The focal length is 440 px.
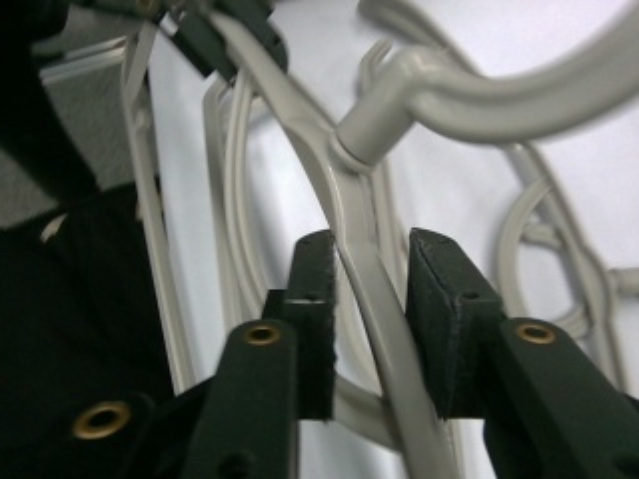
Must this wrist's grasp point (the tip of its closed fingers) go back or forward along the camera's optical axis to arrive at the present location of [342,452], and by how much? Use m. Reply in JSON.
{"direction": "forward", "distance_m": 0.084}

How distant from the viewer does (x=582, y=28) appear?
0.912 ft

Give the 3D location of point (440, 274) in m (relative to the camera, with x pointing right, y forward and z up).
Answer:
(0.024, 0.085, -0.007)

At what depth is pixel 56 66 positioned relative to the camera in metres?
1.27

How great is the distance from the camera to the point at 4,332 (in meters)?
0.26

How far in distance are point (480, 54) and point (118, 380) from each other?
0.31m

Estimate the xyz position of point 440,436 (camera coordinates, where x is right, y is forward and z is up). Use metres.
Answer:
(0.024, 0.086, -0.039)

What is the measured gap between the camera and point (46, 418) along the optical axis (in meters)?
0.24

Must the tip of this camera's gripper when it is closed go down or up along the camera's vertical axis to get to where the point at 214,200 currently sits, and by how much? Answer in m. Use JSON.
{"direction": "up", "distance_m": 0.029}

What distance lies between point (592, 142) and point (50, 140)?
47.0 cm

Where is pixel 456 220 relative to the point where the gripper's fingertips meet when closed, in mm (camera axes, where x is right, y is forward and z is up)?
(62, 123, 17)

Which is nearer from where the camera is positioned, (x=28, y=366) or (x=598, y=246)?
(x=598, y=246)

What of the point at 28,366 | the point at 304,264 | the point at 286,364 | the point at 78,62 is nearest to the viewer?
the point at 286,364

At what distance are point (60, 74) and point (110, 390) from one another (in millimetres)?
1283

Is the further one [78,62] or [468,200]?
[78,62]

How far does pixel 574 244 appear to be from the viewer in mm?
214

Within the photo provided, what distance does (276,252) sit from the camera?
0.791ft

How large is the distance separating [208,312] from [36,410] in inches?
4.38

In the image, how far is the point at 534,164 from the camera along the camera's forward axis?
0.773 feet

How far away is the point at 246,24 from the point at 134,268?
22.9 cm

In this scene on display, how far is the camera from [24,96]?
1.287 feet

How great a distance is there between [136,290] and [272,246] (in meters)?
0.13

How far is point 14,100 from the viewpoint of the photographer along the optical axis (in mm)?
388

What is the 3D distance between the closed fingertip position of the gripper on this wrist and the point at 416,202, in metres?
0.14

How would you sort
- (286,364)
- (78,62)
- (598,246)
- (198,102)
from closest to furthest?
1. (286,364)
2. (598,246)
3. (198,102)
4. (78,62)

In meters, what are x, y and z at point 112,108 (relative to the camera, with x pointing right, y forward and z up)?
(-0.549, 1.170, 0.348)

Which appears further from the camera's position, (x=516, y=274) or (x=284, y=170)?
(x=284, y=170)
